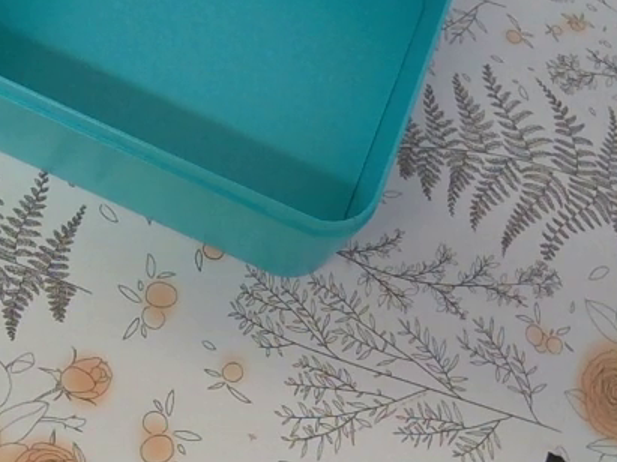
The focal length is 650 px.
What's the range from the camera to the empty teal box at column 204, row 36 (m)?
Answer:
0.303 metres
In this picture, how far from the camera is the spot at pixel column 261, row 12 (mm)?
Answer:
317 millimetres
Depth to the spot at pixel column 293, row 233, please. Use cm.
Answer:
23.0 centimetres
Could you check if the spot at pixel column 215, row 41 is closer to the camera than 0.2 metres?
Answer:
No
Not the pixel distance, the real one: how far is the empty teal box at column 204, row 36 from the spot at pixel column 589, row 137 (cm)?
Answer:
20.2 centimetres
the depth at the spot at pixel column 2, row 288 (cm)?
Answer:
24.1 centimetres
